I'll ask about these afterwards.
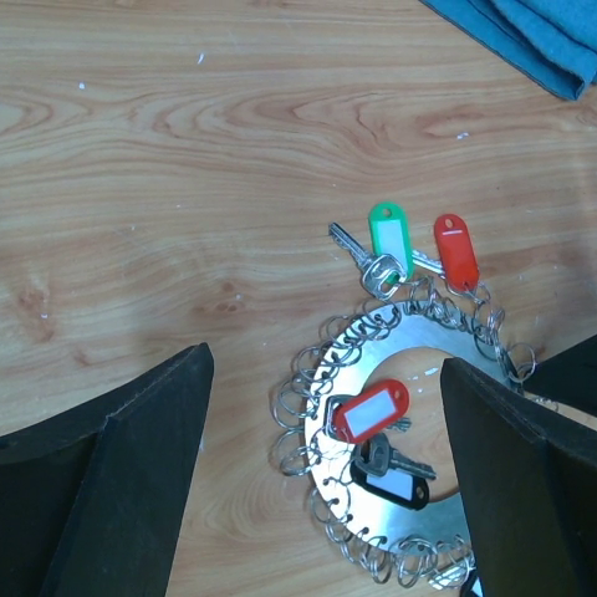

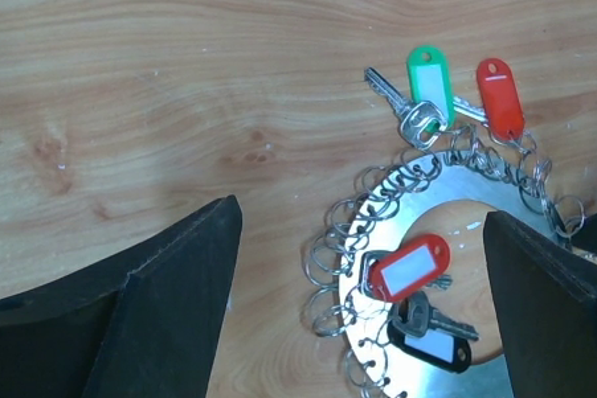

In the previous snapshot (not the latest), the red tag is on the right.
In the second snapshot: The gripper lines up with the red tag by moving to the right.
